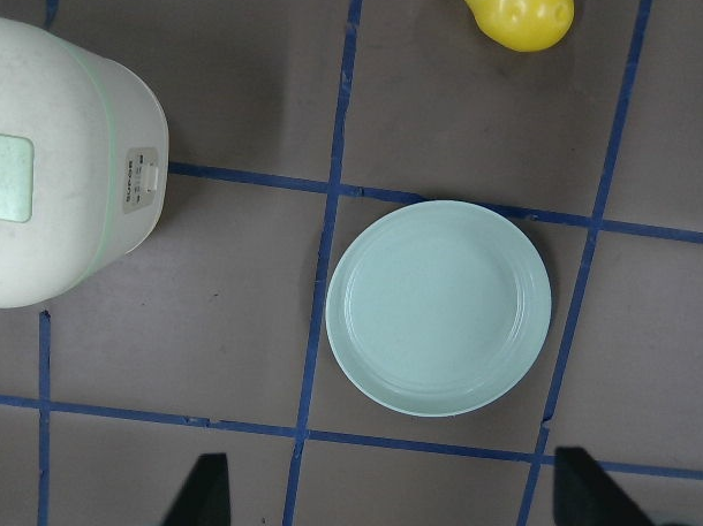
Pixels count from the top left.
Please report the distance between the lens and the surface at (604, 464).
A) 10 inches
B) 31 inches
C) 21 inches
D) 14 inches
C) 21 inches

Give the depth of the surface at (171, 383) relative to the camera.
A) 20 inches
B) 11 inches
A) 20 inches

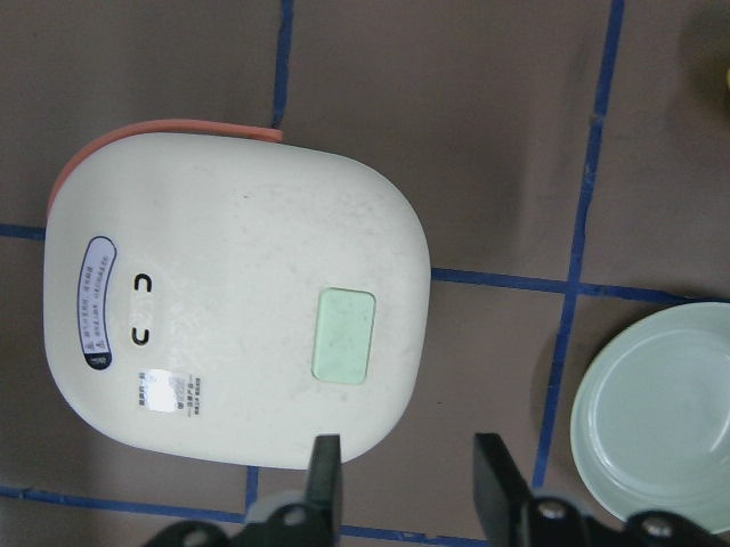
Please report the distance between the lens and the surface at (292, 402).
A) 10 inches
B) 20 inches
C) 42 inches
A) 10 inches

Give the depth of the surface at (380, 152) relative to the camera.
A) 8 inches
B) 11 inches
C) 6 inches
D) 16 inches
D) 16 inches

